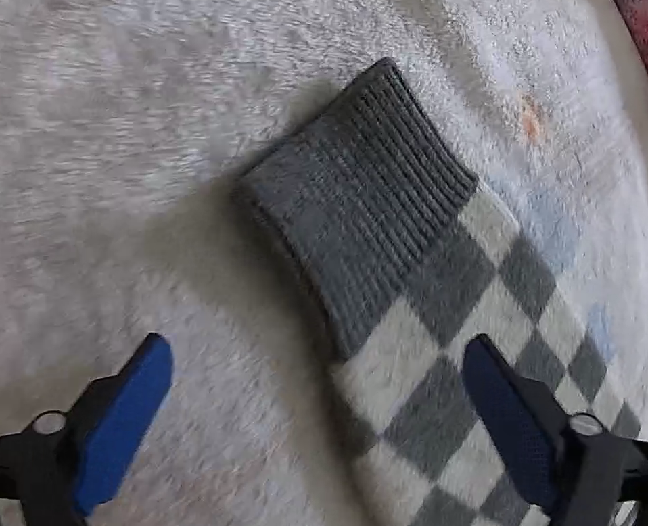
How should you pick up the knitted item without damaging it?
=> Pinch a fold of the fabric gently and lift slowly so the knit doesn't snag or stretch.
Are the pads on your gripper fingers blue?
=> Yes, both finger pads are blue.
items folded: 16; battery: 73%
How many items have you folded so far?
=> 16 items
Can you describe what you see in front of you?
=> A grey and cream knitted item with a checkered pattern and a ribbed end lies on a fluffy pale blanket, with my two blue-padded gripper fingers in view.
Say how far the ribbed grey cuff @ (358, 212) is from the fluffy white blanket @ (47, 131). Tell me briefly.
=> The ribbed grey cuff @ (358, 212) and the fluffy white blanket @ (47, 131) are 124 millimeters apart.
